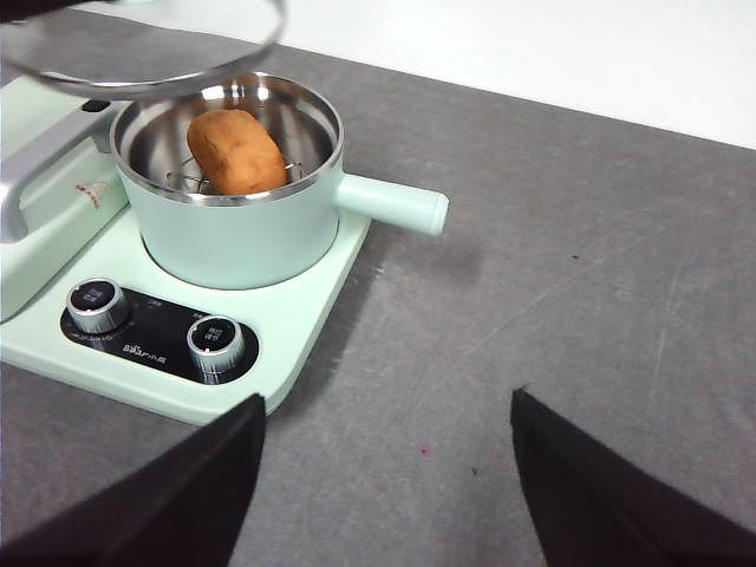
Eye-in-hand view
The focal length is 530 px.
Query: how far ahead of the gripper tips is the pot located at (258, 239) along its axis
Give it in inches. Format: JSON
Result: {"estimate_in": 9.4}
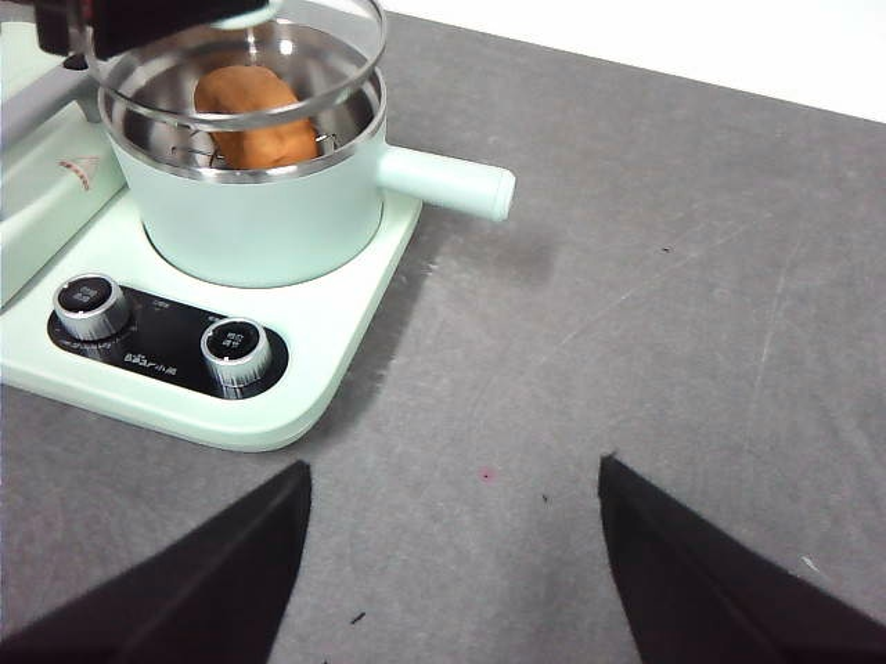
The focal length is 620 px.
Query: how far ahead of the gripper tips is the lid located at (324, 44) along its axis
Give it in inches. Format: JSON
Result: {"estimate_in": 12.9}
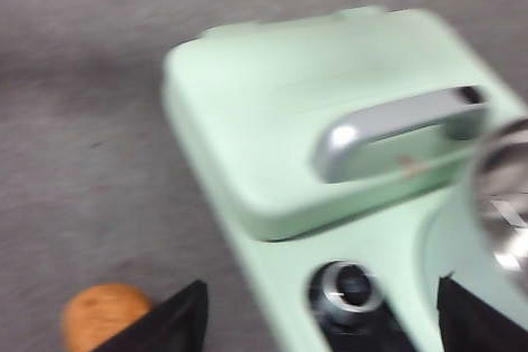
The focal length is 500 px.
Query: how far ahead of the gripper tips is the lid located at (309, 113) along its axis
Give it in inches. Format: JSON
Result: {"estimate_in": 9.5}
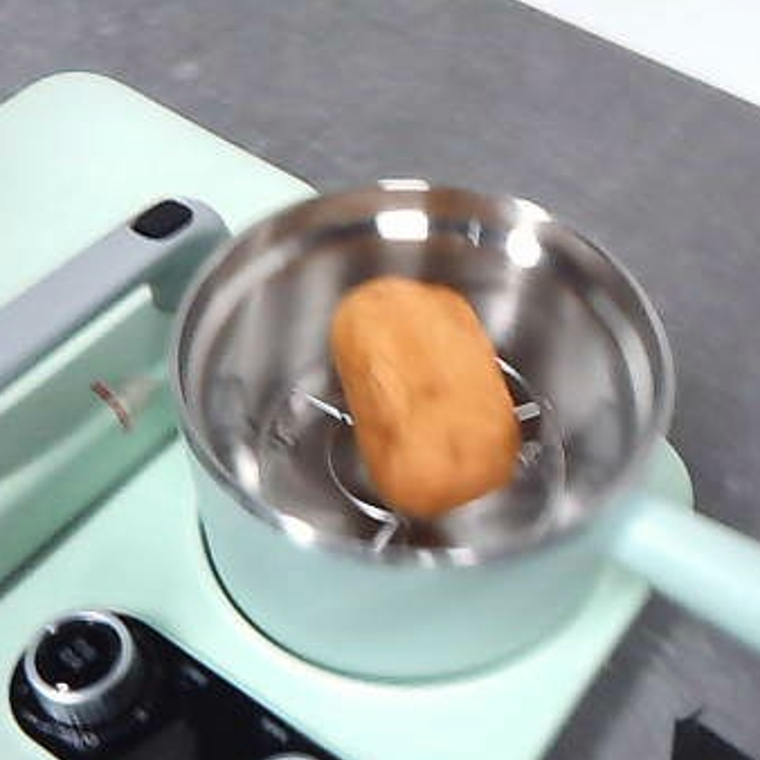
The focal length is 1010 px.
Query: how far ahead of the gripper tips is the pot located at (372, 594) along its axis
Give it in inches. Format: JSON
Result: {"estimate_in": 6.3}
